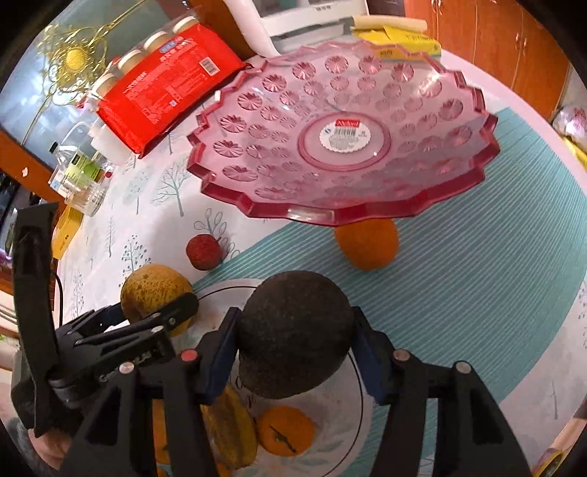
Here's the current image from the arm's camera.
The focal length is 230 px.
Taking the small orange tangerine @ (285, 429) as the closer one, how much farther is the pink faceted plastic fruit dish @ (345, 146)? Use a full sentence.
=> Depth-wise, the pink faceted plastic fruit dish @ (345, 146) exceeds the small orange tangerine @ (285, 429) by 9.5 cm.
How far does the camera sit from pixel (151, 273)? Tell me briefly.
=> Pixel (151, 273) sits 15.6 cm from the camera.
Which is at less depth: pixel (242, 163) or the round orange @ (367, 243)? Use a full sentence.
=> Of pixel (242, 163) and the round orange @ (367, 243), the one in front from the camera's view is the round orange @ (367, 243).
Checking: how far is pixel (236, 167) from my camera right now? Tell me briefly.
=> Pixel (236, 167) lies at roughly 17.4 cm from the camera.
Depth check: is pixel (311, 115) in front of pixel (312, 383) from the camera's point of view?
=> no
